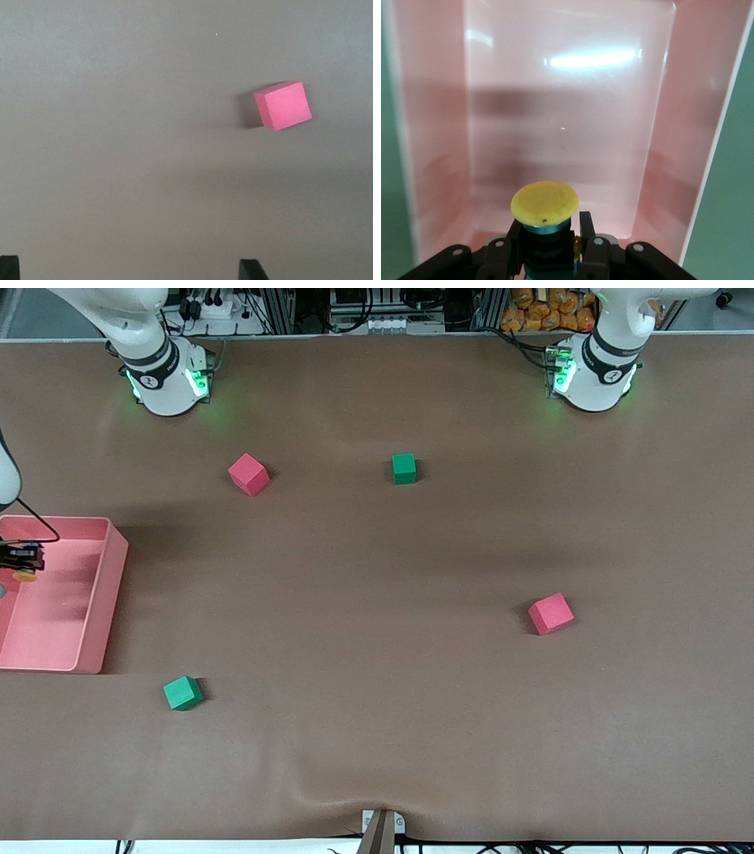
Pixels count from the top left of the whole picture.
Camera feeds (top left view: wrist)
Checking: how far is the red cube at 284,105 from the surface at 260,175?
approximately 14.0cm
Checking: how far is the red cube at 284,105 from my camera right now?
approximately 57.6cm
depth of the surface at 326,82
approximately 63.7cm
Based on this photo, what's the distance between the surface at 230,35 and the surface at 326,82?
approximately 17.8cm
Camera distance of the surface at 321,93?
approximately 63.9cm
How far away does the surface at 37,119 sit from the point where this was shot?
approximately 61.0cm
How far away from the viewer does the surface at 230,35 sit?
approximately 61.2cm
